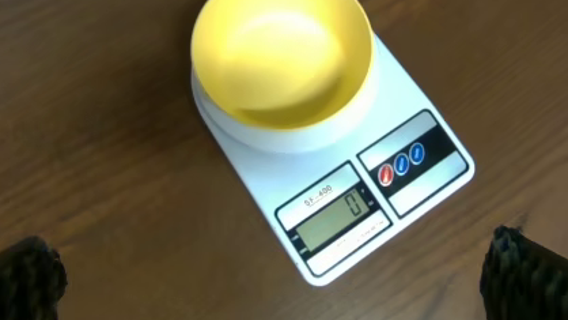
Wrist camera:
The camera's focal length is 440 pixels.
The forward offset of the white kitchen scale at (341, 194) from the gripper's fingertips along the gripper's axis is 18.8 cm.
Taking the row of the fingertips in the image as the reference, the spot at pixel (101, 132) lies above it.
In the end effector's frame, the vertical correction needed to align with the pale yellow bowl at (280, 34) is 2.8 cm down.
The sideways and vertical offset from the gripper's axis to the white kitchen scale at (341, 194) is 4.9 cm right and 12.6 cm down.
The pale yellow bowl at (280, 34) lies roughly 25.6 cm from the fingertips.
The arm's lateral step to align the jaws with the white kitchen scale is 4.9 cm right.
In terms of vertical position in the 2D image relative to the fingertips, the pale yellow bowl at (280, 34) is further up.
